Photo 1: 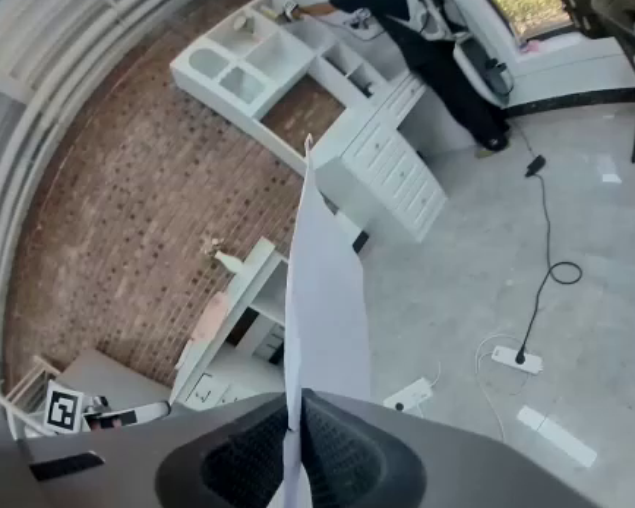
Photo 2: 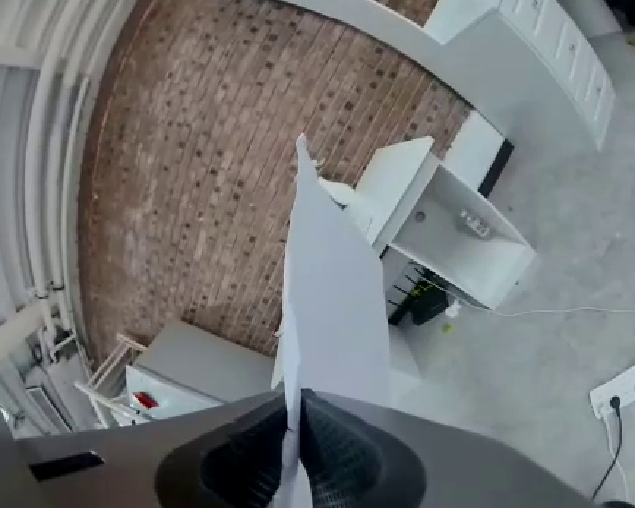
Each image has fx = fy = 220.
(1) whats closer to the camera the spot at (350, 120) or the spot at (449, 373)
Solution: That would be the spot at (449, 373).
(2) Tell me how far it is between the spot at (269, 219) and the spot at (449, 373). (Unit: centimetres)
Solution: It comes to 132.7 centimetres.
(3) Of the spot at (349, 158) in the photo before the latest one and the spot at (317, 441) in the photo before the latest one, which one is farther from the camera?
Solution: The spot at (349, 158) in the photo before the latest one sits farther back.
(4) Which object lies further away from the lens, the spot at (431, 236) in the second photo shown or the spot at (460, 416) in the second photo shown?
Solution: The spot at (431, 236) in the second photo shown.
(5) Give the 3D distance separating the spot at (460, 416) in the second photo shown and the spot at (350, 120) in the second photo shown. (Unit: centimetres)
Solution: Roughly 159.0 centimetres.
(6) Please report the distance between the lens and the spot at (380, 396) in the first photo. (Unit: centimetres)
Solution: Roughly 102.1 centimetres.
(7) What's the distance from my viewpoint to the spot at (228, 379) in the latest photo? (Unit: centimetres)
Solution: I'd estimate 128.4 centimetres.
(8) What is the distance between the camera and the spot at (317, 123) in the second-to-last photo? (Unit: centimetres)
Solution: It's roughly 160.7 centimetres from the lens.
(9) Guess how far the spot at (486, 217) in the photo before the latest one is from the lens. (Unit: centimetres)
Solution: 113.1 centimetres from the camera.
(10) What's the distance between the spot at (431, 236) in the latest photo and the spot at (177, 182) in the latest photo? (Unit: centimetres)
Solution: Approximately 153.9 centimetres.
